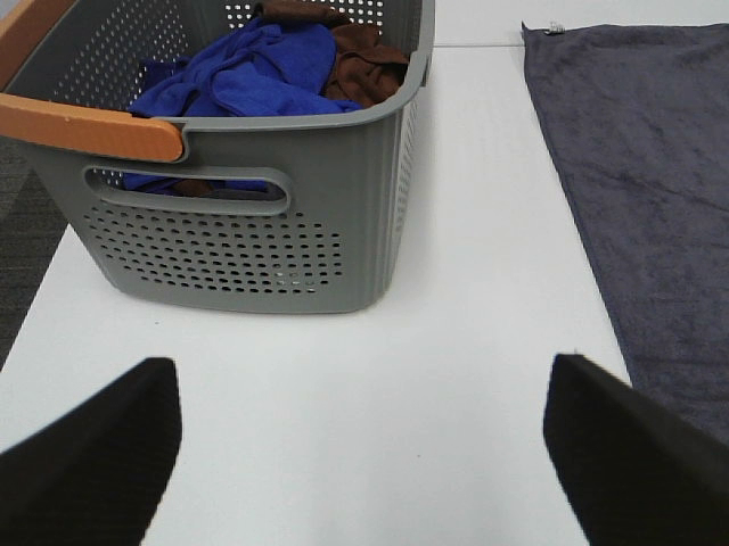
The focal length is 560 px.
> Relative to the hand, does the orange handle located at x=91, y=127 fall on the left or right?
Left
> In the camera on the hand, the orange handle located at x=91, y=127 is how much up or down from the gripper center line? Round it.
Up: 0.03m
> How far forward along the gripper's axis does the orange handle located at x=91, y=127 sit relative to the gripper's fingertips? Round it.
0.19m
